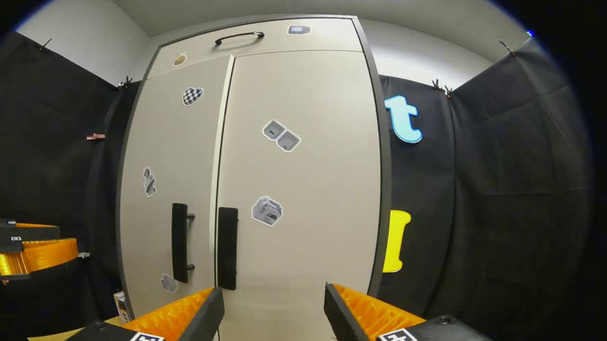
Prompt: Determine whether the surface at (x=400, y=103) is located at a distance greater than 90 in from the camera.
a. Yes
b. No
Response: b

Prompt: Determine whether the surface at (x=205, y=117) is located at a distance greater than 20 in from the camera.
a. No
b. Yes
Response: a

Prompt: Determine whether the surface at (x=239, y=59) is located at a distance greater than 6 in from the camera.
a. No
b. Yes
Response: b

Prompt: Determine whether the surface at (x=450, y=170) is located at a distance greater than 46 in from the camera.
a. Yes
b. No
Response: b

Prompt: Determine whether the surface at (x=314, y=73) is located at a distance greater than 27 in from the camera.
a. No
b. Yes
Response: a

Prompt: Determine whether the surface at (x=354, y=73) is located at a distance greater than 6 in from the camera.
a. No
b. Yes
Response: b

